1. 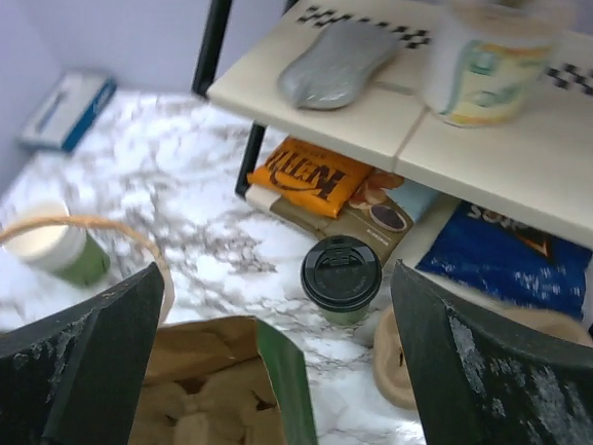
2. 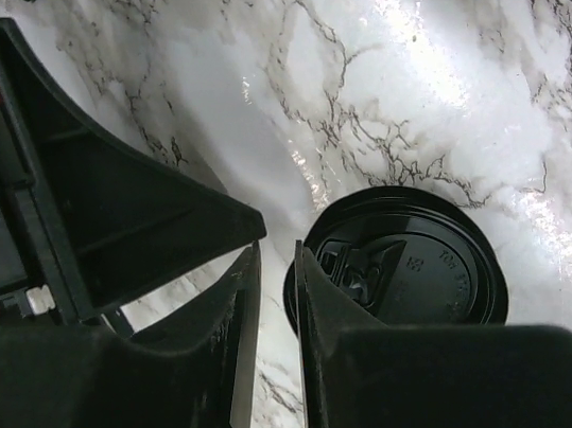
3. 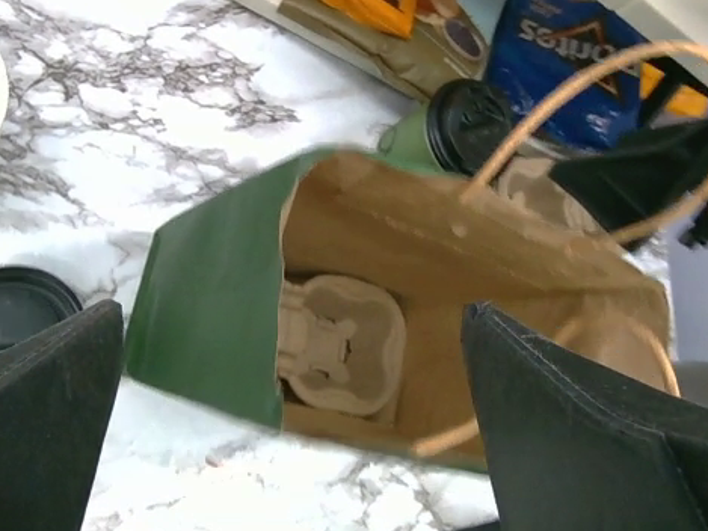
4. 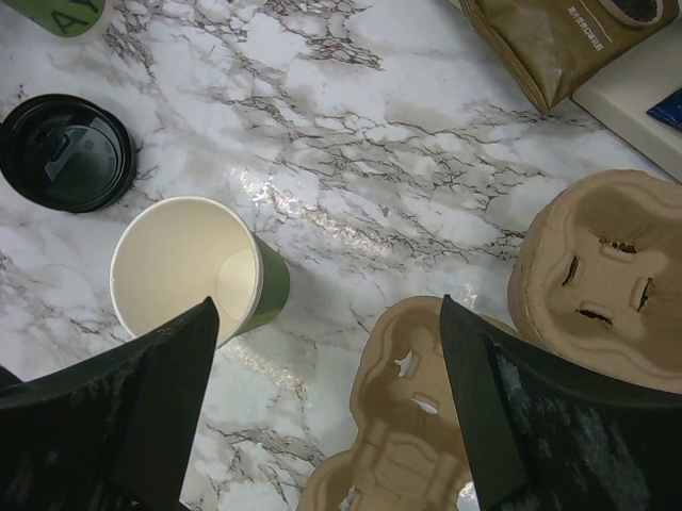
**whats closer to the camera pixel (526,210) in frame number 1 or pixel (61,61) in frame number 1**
pixel (526,210) in frame number 1

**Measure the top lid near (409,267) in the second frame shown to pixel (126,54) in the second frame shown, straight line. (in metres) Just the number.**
0.199

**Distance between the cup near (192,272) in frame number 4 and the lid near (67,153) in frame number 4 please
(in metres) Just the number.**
0.162

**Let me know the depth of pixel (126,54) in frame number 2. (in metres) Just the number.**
0.244

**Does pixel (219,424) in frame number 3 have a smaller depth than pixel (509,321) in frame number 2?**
Nope

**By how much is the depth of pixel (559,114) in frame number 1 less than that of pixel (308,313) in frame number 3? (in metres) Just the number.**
0.087

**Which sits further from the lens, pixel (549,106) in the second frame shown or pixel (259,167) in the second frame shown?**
pixel (259,167) in the second frame shown

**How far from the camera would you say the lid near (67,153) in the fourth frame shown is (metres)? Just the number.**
0.344

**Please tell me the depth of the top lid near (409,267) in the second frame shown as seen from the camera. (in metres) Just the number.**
0.184

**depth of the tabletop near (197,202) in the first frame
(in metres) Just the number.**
0.669

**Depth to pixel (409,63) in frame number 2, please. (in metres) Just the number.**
0.196

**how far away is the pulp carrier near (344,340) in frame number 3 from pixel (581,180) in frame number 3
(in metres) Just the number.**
0.210

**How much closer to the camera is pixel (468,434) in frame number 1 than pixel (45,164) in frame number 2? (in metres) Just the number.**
0.051

